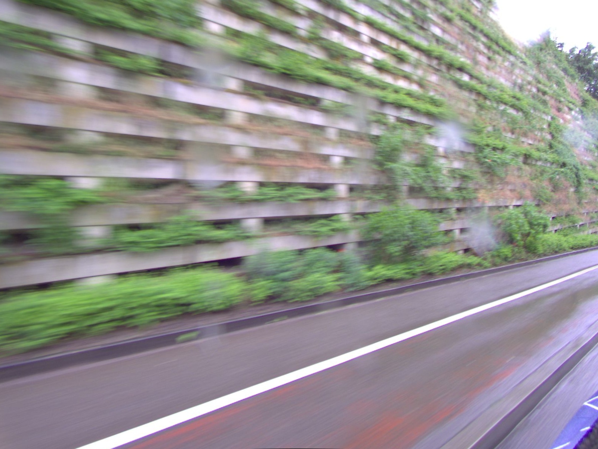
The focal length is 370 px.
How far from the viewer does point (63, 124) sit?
4563mm

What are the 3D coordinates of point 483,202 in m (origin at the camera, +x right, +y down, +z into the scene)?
(5.99, -0.68, 12.08)

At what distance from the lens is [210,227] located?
547cm

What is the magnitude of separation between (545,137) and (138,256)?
20986 millimetres

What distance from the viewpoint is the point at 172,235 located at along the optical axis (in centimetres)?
508

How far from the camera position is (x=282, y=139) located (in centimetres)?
682

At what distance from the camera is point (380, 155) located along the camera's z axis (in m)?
8.63

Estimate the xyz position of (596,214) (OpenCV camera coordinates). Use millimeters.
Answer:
(17794, -543, 22191)

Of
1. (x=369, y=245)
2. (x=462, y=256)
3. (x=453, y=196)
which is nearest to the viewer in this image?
(x=369, y=245)

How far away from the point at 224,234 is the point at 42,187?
2284 millimetres

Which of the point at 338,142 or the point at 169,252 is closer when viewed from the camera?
the point at 169,252

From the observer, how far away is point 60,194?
14.4ft

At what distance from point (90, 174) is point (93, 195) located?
0.28 metres

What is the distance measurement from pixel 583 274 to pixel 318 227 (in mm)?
7228

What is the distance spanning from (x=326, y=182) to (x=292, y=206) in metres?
1.19

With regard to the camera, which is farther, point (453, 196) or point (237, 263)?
point (453, 196)

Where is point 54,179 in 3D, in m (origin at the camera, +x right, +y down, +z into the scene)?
(-3.05, -0.54, 4.60)

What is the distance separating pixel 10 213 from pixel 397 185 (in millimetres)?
7133

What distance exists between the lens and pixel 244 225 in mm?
6156

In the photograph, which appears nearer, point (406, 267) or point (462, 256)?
point (406, 267)

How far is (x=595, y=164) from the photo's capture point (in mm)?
27075

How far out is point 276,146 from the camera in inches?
268

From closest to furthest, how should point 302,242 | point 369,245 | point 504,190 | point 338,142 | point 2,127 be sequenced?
point 2,127 → point 302,242 → point 369,245 → point 338,142 → point 504,190
